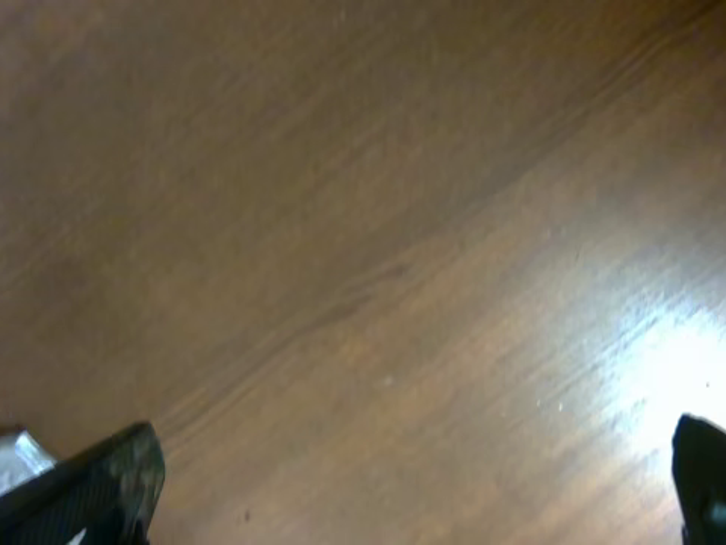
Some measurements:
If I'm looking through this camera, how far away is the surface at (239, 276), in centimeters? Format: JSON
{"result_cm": 37.5}

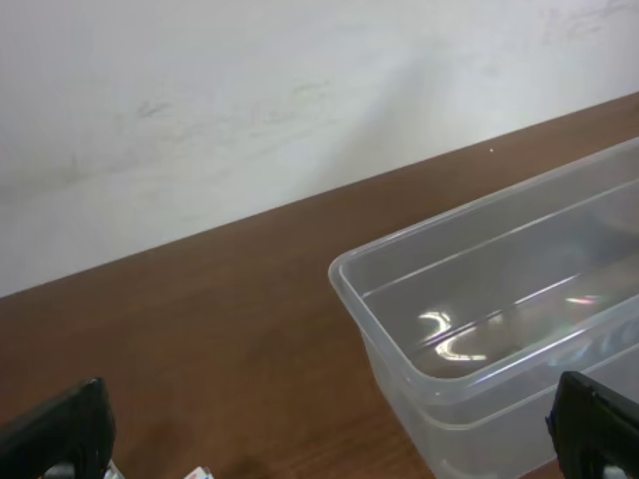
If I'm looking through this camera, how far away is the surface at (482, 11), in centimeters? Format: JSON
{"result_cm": 59.2}

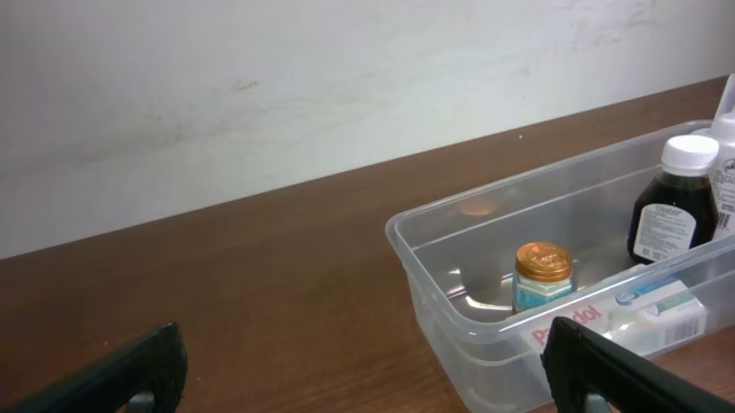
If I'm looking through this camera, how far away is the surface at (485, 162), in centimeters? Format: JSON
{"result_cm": 57.0}

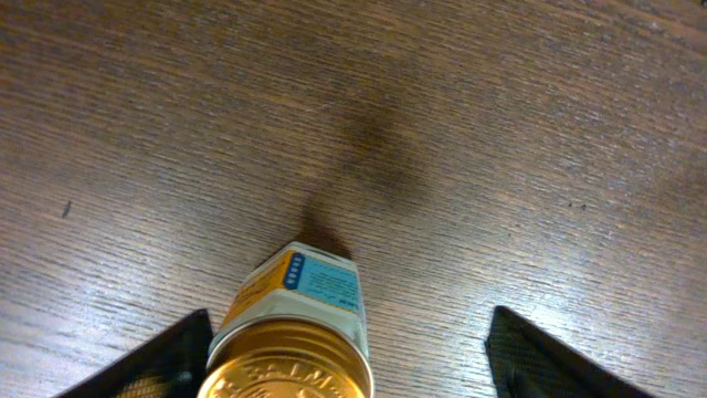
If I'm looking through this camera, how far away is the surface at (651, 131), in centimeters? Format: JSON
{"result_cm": 11.4}

